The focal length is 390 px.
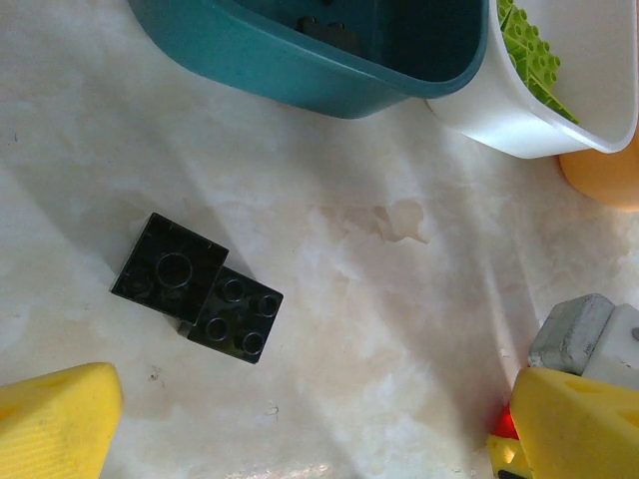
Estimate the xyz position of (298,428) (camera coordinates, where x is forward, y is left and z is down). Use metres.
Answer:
(0.189, 0.007, 0.090)

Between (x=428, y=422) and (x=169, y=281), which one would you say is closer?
(x=169, y=281)

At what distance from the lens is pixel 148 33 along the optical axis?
161mm

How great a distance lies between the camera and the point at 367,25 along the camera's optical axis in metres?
0.229

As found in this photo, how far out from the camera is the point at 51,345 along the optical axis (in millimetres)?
142

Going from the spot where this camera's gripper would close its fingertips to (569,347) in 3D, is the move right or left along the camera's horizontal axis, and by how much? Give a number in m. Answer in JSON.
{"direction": "right", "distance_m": 0.105}

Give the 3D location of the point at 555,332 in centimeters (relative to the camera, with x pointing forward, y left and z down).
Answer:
(17.4, -10.9, 4.0)

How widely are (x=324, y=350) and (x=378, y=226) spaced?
0.251 feet

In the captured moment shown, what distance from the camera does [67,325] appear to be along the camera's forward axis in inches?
5.72

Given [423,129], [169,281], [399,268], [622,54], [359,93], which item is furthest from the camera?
[622,54]

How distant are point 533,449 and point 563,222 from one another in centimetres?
30.1

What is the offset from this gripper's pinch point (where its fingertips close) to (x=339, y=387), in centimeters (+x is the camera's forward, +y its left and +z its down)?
(11.0, -1.3, 4.1)

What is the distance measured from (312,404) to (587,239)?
0.303 meters

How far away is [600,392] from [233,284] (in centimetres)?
12.0

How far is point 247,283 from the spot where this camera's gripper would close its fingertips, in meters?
0.076

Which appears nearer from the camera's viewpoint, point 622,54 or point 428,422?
point 428,422

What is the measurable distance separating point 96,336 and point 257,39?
124mm

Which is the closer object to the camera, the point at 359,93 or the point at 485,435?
the point at 359,93

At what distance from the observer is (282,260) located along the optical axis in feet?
0.633

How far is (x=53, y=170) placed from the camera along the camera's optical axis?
14.7 centimetres

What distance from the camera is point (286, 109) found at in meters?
0.202

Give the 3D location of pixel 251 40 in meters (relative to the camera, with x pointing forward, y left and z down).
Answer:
(0.131, 0.021, -0.068)

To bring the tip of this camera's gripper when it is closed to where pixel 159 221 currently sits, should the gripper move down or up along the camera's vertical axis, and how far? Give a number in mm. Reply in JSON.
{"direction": "up", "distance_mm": 42}

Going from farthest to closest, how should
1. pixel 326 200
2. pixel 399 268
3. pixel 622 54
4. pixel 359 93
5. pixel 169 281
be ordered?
pixel 622 54, pixel 399 268, pixel 326 200, pixel 359 93, pixel 169 281

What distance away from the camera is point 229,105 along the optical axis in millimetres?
186

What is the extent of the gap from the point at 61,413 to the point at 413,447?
0.670 feet

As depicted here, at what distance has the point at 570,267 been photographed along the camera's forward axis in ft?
1.082
